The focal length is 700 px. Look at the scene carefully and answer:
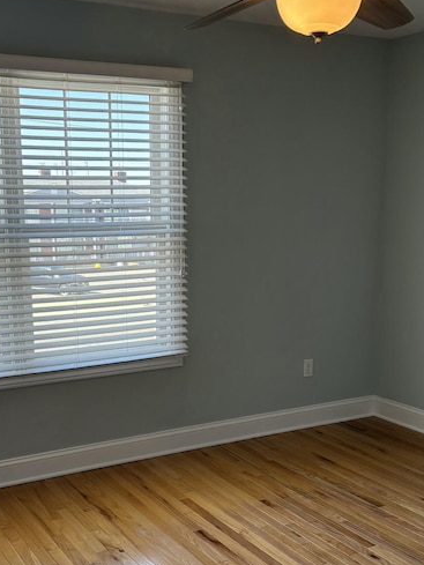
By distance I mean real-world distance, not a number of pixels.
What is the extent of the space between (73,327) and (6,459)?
77 cm

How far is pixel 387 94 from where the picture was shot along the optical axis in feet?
15.6

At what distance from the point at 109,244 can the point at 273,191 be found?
44.5 inches

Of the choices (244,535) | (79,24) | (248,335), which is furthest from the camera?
(248,335)

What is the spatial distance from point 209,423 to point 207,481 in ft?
1.92

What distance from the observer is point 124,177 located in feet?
12.4

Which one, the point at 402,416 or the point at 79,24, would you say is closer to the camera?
the point at 79,24

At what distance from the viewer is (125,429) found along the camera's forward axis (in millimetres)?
3918

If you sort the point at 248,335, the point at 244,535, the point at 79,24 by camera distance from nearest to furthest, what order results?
1. the point at 244,535
2. the point at 79,24
3. the point at 248,335

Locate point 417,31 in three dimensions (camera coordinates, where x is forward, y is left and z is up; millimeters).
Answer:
(4460, -1256, 1526)

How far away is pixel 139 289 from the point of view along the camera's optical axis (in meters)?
3.90

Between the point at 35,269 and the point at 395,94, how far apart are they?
264cm

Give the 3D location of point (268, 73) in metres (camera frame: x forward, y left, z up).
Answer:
(4.24, -0.33, 1.22)

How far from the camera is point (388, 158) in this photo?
4.76 meters

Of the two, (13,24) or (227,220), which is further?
(227,220)

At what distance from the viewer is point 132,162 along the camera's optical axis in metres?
3.80

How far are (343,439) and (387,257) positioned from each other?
1281mm

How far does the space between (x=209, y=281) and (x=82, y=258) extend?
80 cm

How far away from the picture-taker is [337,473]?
383cm

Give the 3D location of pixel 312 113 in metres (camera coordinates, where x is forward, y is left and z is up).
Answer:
(4.45, -0.62, 1.04)

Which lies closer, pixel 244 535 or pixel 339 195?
pixel 244 535

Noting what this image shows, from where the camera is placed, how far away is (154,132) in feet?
12.7

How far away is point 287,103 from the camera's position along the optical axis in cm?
433
